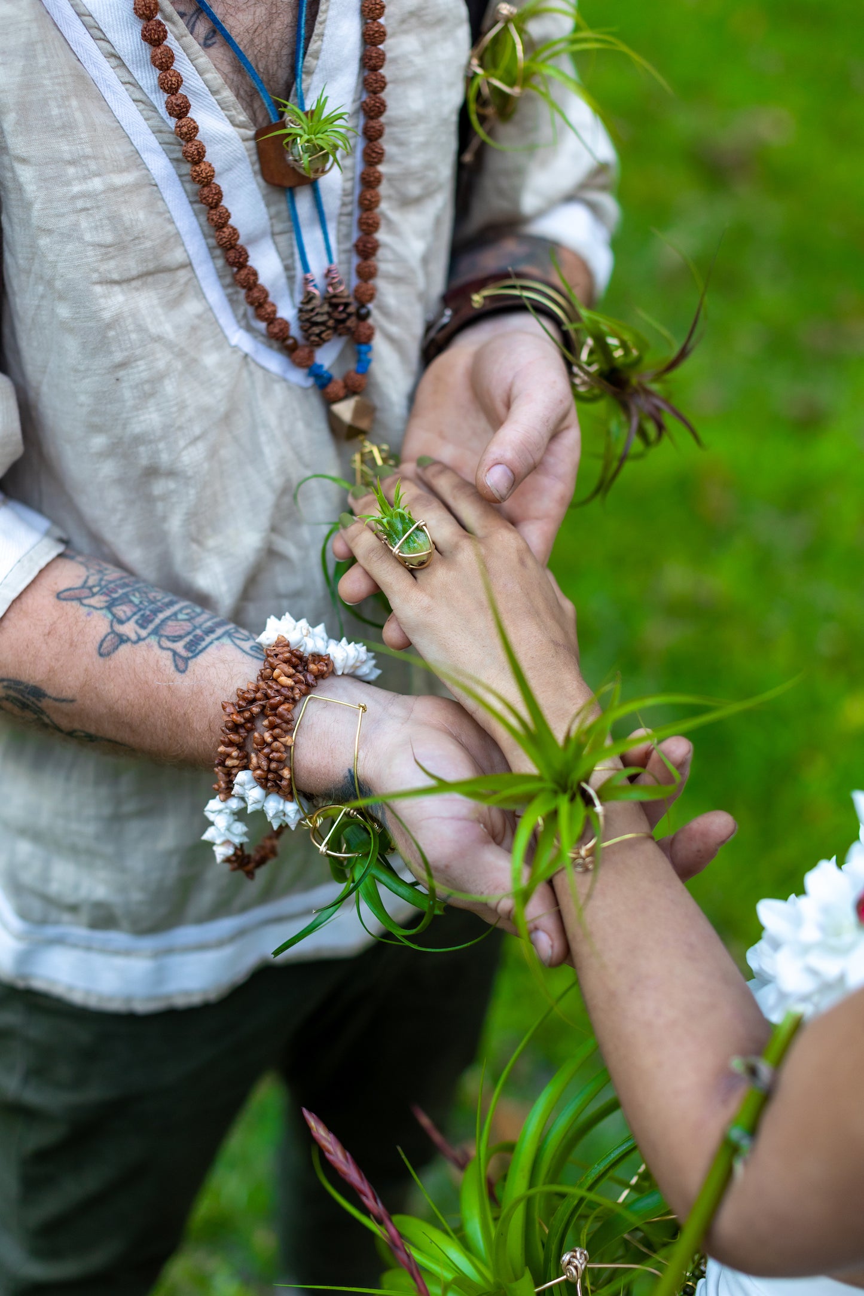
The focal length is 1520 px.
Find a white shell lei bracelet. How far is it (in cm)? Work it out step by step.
Pixel: (274, 735)
Endpoints: (222, 862), (315, 626)
Apparent size = √((315 − 222)² + (862 − 626)²) = 254 px
Actual size ≈ 8.6 cm
Distance = focal length × actual size / apparent size = 1520 × 8.6 / 254 = 51.5 cm
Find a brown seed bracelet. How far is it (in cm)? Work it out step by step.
Pixel: (268, 736)
Endpoints: (232, 868), (286, 641)
Apparent size = √((286 − 232)² + (868 − 641)²) = 233 px
Actual size ≈ 7.9 cm
Distance = focal length × actual size / apparent size = 1520 × 7.9 / 233 = 51.5 cm
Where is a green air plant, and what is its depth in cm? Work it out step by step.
Pixel: (557, 774)
Endpoints: (371, 883), (782, 688)
Apparent size = √((782 − 371)² + (883 − 688)²) = 455 px
Actual size ≈ 13.5 cm
Distance = focal length × actual size / apparent size = 1520 × 13.5 / 455 = 45.1 cm
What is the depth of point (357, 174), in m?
0.557
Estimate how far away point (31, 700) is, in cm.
53.6
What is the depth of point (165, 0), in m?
0.486
